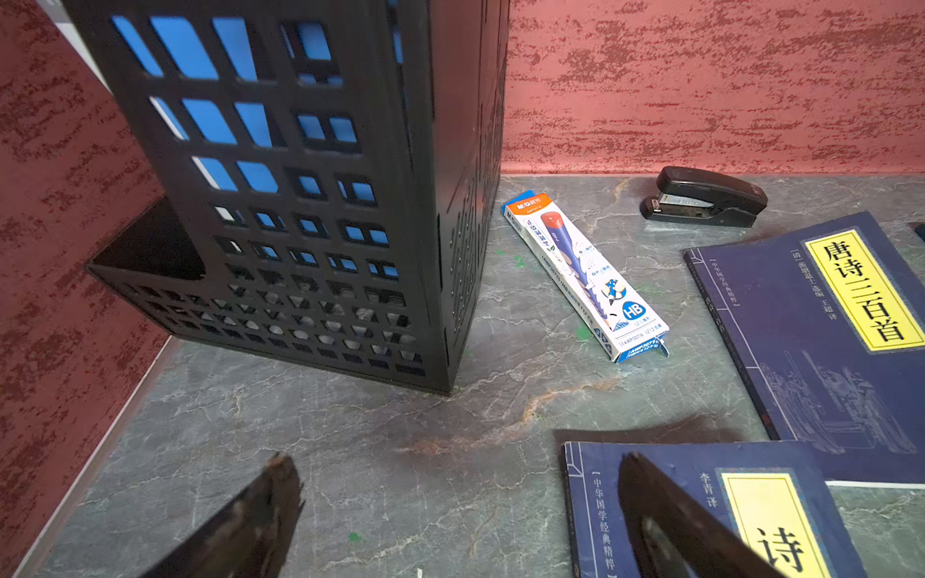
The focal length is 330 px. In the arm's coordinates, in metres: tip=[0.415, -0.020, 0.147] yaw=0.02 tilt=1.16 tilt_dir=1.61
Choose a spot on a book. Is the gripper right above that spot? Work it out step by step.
Book: at (814, 297)
Spot straight below the gripper: (468, 526)
Gap right in the image ≈ 0.282 m
Gap up in the image ≈ 0.138 m
Image right, in the arm's axes = (cos(yaw), sin(yaw)) = (cos(0.02), sin(0.02)) = (1.000, 0.020)
Image up, in the arm's axes = (-sin(yaw), cos(yaw)) = (-0.020, 1.000)
Move = gap right · image right + gap up · image up = 0.282 · (1.000, 0.020) + 0.138 · (-0.020, 1.000) = (0.279, 0.144) m
Goal = tip + move = (0.415, -0.020) + (0.279, 0.144) = (0.694, 0.124) m
Length of the move = √(0.279² + 0.144²) = 0.314 m
Lined up (within 0.02 m)? 0.314 ≥ 0.02, so no
